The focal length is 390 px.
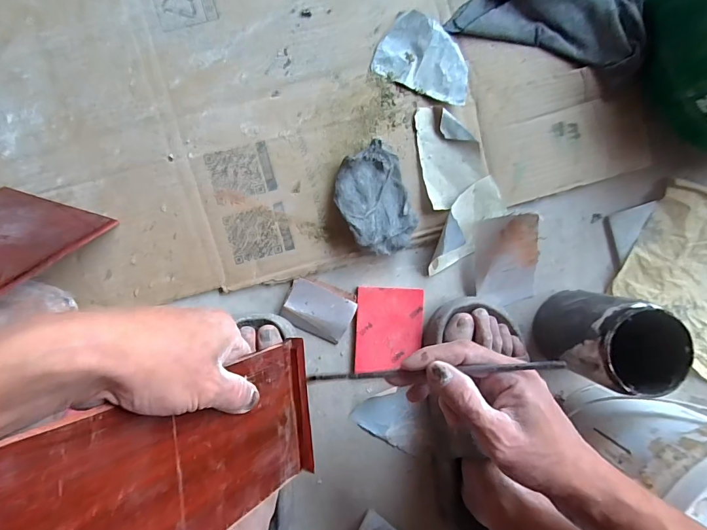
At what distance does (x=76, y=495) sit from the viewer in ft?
0.633

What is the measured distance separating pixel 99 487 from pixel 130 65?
369 millimetres

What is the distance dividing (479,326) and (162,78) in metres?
0.409

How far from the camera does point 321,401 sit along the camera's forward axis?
43.7 centimetres

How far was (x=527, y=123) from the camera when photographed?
1.438 ft

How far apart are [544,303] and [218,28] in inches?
18.06

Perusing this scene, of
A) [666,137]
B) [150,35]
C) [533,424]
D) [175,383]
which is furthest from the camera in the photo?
[666,137]

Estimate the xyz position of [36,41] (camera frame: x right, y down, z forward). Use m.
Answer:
(-0.303, -0.213, 0.370)

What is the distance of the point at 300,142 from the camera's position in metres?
0.405

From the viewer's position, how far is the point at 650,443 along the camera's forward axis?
1.131 feet

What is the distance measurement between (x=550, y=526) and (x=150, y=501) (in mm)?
298

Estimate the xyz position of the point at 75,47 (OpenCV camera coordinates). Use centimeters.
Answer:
(-26.7, -20.9, 37.2)

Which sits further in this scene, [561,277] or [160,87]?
[561,277]

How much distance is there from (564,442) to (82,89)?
51.3 cm

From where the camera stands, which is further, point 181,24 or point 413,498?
point 413,498

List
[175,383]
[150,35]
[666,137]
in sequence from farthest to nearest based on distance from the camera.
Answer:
[666,137] → [150,35] → [175,383]

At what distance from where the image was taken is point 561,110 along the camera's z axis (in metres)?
0.443

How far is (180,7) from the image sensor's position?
0.381 metres

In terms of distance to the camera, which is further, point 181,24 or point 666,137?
point 666,137

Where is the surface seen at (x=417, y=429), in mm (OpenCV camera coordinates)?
(74, 190, 447)

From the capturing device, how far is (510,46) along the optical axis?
0.427 m

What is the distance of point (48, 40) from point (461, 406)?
49.2 cm

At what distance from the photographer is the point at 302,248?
417 millimetres
